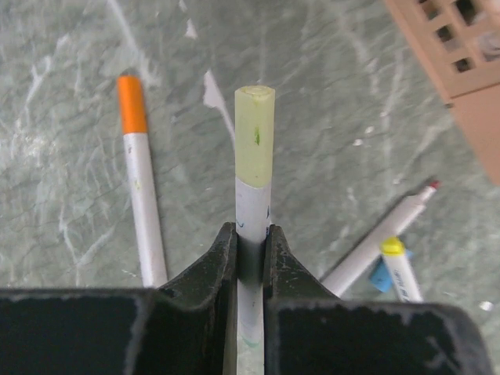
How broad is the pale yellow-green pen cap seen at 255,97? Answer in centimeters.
1.1 centimeters.
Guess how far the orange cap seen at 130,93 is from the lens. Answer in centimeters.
18.1 centimeters.
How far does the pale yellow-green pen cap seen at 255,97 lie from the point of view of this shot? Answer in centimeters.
9.6 centimeters.
